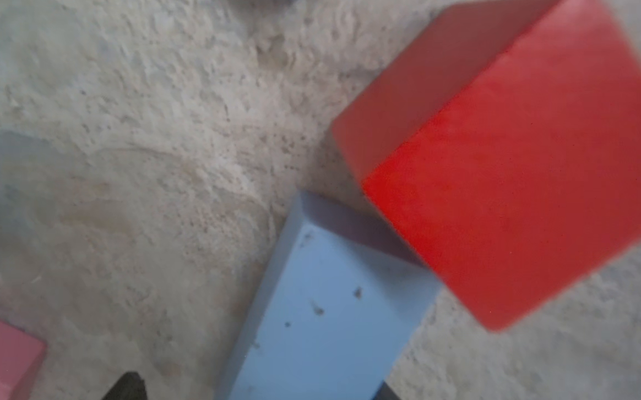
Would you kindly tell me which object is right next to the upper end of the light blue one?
The red block is next to the upper end of the light blue block.
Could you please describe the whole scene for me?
A close, slightly blurry view shows a large red block beside a light blue block on a rough, greyish surface. Part of a pinkish-red block shows at the lower left edge. Small dark shapes, probably the gripper's tips, are visible at the bottom.
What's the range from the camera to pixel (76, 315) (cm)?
8
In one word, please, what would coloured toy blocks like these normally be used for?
Building
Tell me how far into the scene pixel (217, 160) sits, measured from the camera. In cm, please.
7
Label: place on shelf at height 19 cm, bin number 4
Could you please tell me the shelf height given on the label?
19 cm
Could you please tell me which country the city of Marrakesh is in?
Marrakesh is in Morocco.
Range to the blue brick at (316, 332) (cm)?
7
